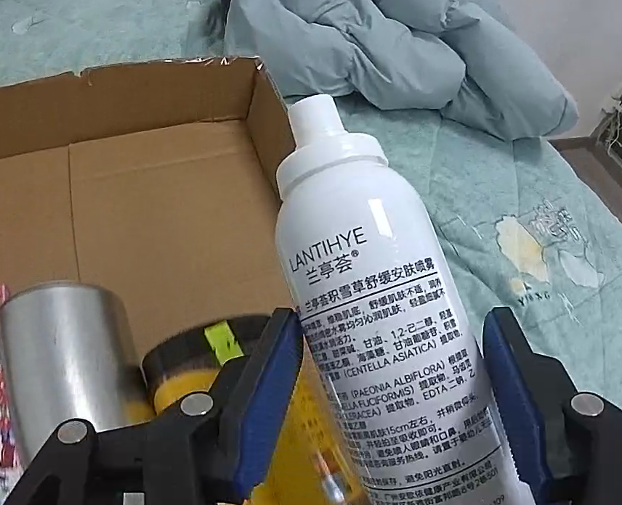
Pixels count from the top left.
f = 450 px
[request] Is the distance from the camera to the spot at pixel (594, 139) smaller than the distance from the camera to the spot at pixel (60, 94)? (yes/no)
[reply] No.
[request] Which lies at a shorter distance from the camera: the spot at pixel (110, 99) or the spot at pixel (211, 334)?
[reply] The spot at pixel (211, 334).
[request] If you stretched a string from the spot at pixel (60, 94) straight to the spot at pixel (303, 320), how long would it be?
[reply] 0.306 meters.
